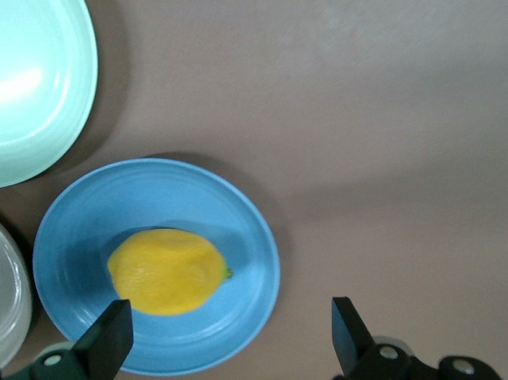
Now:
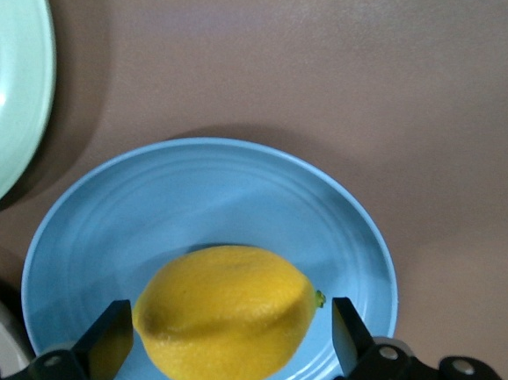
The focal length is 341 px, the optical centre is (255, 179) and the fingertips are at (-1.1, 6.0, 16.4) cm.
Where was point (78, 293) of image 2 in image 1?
[72, 245]
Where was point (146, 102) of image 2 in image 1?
[147, 122]
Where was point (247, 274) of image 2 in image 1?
[184, 246]
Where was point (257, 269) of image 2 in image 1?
[191, 245]
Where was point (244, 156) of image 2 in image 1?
[197, 176]
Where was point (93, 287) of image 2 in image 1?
[83, 243]
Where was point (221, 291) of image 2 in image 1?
[166, 253]
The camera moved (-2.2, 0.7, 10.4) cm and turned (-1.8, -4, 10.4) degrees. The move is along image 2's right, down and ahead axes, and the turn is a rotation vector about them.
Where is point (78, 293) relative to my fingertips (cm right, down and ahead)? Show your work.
Same point in image 1: (72, 245)
Lens distortion: small
Without the rotation = (72, 245) rotated by (1.8, 4, -10.4) degrees = (116, 261)
Disparity in x = 116 − 78 = 38 px
Pixels from centre = 116 − 255 = -139 px
Depth = (focal length × move right − pixels from centre × move ahead) / disparity = (341 × (-2.2) − (-139) × 10.4) / 38 = (-750.2 − (-1445.6)) / 38 = 695.4 / 38 = 18.3 cm
Right of the camera = (x − centre x) × depth / focal length = (78 − 255) × 18.3 / 341 = -9.5 cm
Down from the camera = (y − centre y) × depth / focal length = (293 − 179) × 18.3 / 341 = 6.1 cm
Offset = (right, down, depth) − fingertips = (-9.5, 6.1, 18.3) − (-1.1, 6.0, 16.4) = (-8.4, 0.1, 1.9) cm
Is that point where the fingertips would close? no
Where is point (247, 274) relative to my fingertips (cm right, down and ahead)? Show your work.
Same point in image 1: (184, 246)
Lens distortion: small
Without the rotation = (184, 246) rotated by (1.8, 4, -10.4) degrees = (221, 244)
Disparity in y = 244 − 274 = -30 px
Pixels from centre = 244 − 179 = 65 px
Depth = (focal length × move down − pixels from centre × move ahead) / disparity = (341 × 0.7 − 65 × 10.4) / (-30) = (238.7 − 676) / (-30) = -437.3 / (-30) = 14.6 cm
Right of the camera = (x − centre x) × depth / focal length = (247 − 255) × 14.6 / 341 = -0.3 cm
Down from the camera = (y − centre y) × depth / focal length = (274 − 179) × 14.6 / 341 = 4.1 cm
Offset = (right, down, depth) − fingertips = (-0.3, 4.1, 14.6) − (-1.1, 6.0, 16.4) = (0.8, -1.9, -1.8) cm
Is that point where the fingertips would close? no
